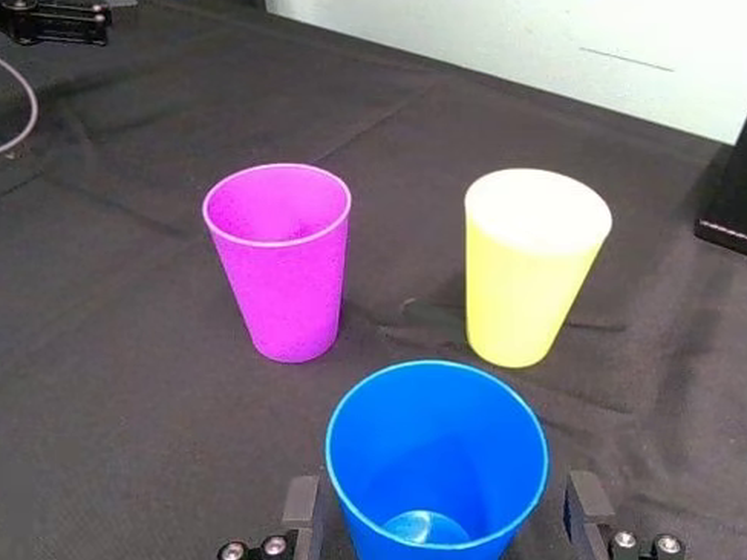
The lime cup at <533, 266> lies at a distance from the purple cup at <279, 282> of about four inches.
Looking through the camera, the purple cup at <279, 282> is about ten inches away.
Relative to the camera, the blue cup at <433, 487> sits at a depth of nine inches.
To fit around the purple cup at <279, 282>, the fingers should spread two inches.
